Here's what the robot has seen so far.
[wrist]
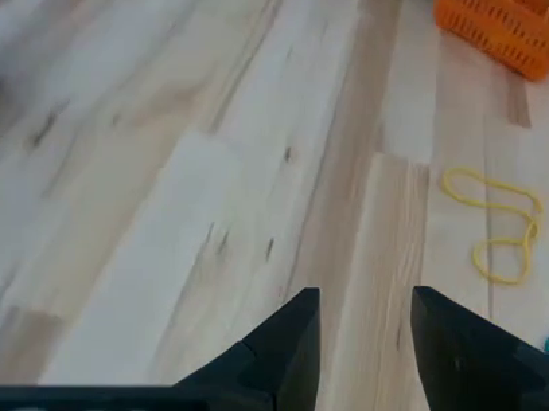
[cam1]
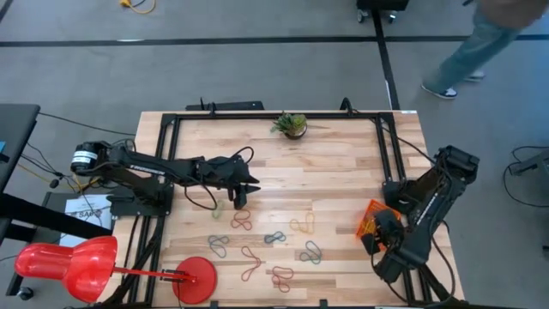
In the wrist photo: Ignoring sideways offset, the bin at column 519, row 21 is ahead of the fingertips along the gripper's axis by 33.6 cm.
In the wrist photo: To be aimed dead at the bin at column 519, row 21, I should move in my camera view up.
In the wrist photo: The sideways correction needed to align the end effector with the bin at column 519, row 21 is 15.9 cm to the right.
